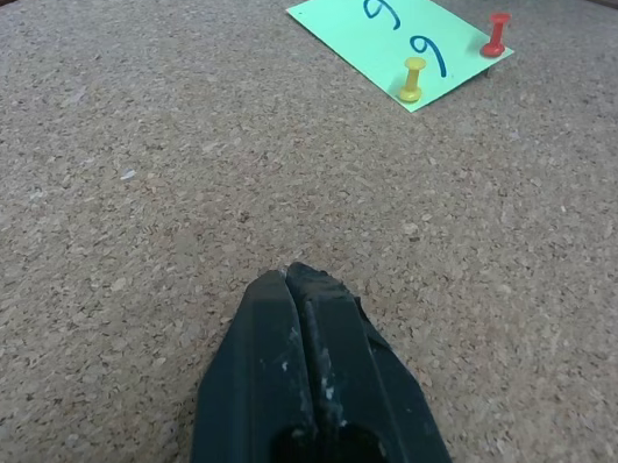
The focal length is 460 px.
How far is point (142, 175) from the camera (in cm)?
12.7
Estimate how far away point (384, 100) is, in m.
0.156
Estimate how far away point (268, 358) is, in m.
0.066
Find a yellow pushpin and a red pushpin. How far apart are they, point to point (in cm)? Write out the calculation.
Yellow pushpin: pixel (411, 77), depth ≈ 15.2 cm
Red pushpin: pixel (495, 36), depth ≈ 16.8 cm
Offset in the image plane ≈ 4.3 cm
Depth offset = 16.8 − 15.2 = 1.6 cm
Straight-line distance = √(offset in the image plane² + depth offset²) = √(4.3² + 1.6²) = 4.6 cm
